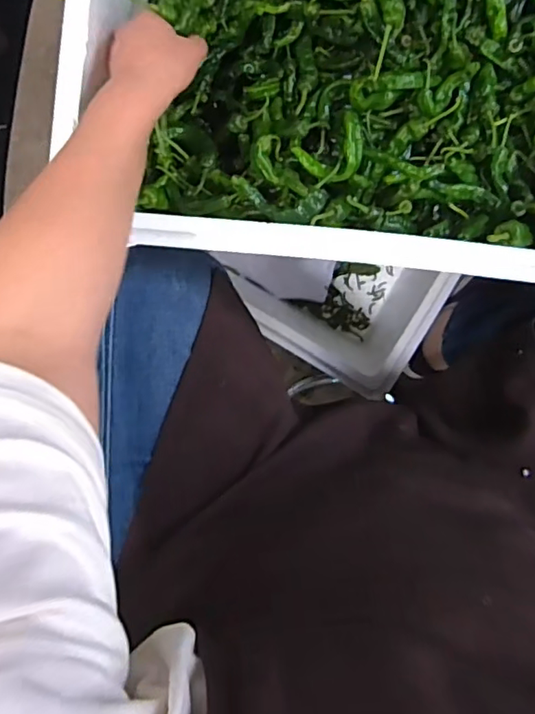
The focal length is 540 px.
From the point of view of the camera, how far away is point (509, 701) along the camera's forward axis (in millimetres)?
268

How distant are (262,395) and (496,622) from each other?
0.935 feet

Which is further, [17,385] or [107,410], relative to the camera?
[107,410]

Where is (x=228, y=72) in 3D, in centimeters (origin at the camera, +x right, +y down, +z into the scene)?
(-4.8, -34.1, 58.6)

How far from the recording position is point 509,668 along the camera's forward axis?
0.956ft

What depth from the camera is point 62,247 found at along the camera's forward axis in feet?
1.082

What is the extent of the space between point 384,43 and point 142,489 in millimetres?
493

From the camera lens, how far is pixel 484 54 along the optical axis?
546mm

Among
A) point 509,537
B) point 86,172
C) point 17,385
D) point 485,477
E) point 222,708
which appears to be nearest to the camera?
point 222,708

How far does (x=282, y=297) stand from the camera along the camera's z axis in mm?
941

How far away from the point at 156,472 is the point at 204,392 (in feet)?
0.248

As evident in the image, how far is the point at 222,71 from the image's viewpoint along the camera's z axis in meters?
0.586

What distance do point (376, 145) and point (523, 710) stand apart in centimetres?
50.7

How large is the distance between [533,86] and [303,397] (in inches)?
31.65

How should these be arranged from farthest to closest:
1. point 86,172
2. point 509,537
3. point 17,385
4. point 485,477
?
1. point 485,477
2. point 509,537
3. point 86,172
4. point 17,385

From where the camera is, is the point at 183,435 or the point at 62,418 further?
the point at 183,435

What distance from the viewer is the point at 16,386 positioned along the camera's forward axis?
0.916ft

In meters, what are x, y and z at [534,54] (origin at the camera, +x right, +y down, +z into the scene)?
(0.301, -0.341, 0.529)

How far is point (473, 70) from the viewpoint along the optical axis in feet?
1.720

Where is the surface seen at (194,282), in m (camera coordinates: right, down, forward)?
(-0.073, -0.084, 0.550)

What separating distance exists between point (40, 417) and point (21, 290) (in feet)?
0.260

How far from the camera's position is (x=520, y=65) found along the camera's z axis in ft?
1.793
